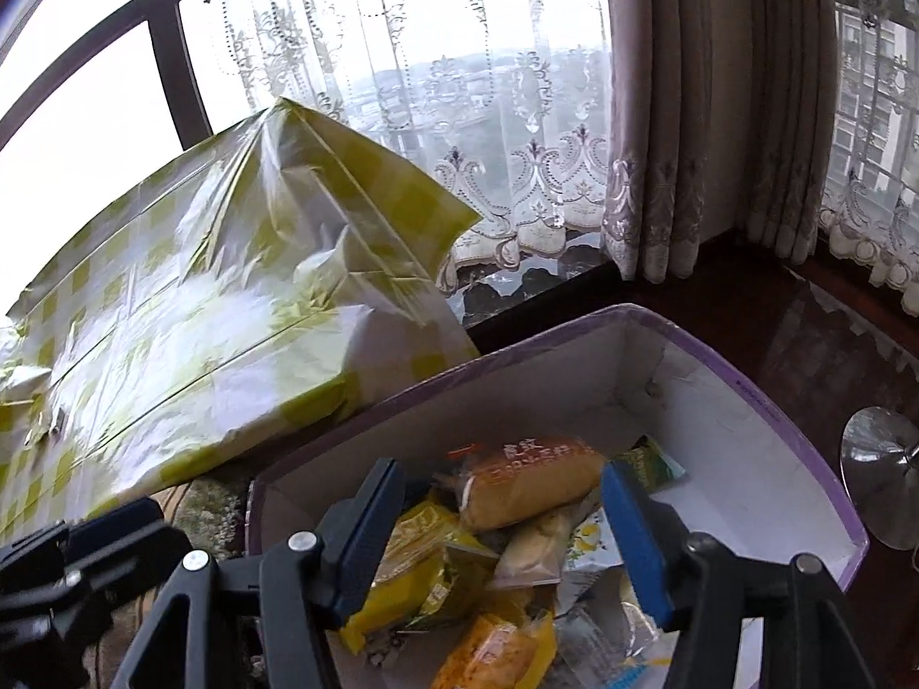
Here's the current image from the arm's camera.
Input: If you read the photo like a line of Hebrew text, does the white bin at 616,374 come before or after the middle?
Output: before
Input: The white bin at 616,374 should sit in the middle of the final image. Adding canvas is not allowed, only trimming: which side, right or left?
Output: left
